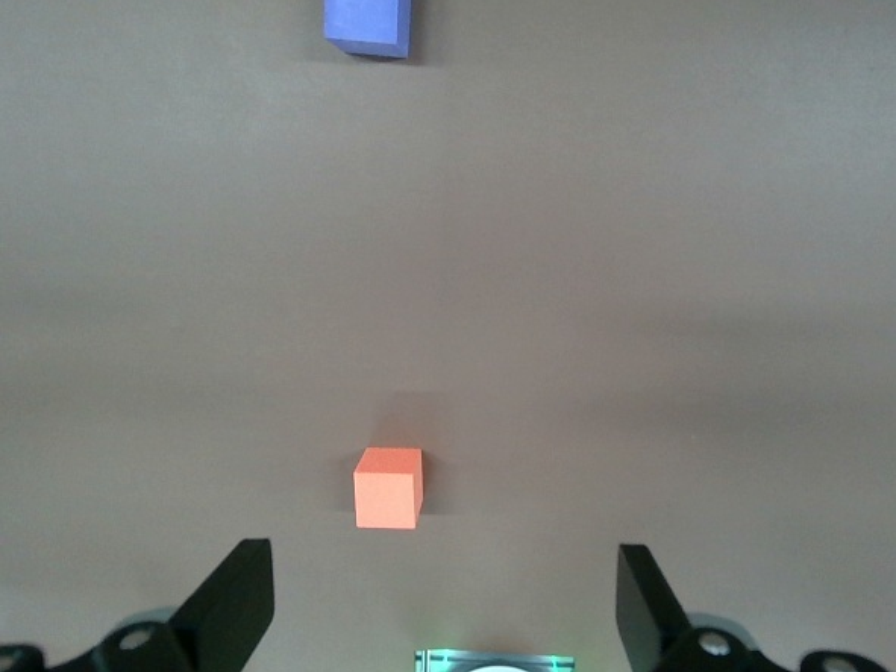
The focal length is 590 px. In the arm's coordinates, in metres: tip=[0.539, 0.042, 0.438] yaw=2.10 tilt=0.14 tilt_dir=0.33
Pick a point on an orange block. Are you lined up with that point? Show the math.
Orange block: pixel (388, 483)
Where the gripper would land: (486, 289)
Error right in the picture ≈ -0.097 m
Error up in the picture ≈ -0.185 m
Picture right, in the arm's axes = (cos(yaw), sin(yaw)) = (cos(2.10), sin(2.10)) = (-0.505, 0.863)
Picture up, in the arm's axes = (-sin(yaw), cos(yaw)) = (-0.863, -0.505)
Move = error right * picture right + error up * picture up = -0.097 * (-0.505, 0.863) + (-0.185) * (-0.863, -0.505) = (0.209, 0.010) m
Target = tip + move = (0.539, 0.042) + (0.209, 0.010) = (0.748, 0.052) m
Distance to move = sqrt(0.209^2 + 0.010^2) = 0.209 m
Lined up (within 0.02 m)? 0.209 >= 0.02, so no
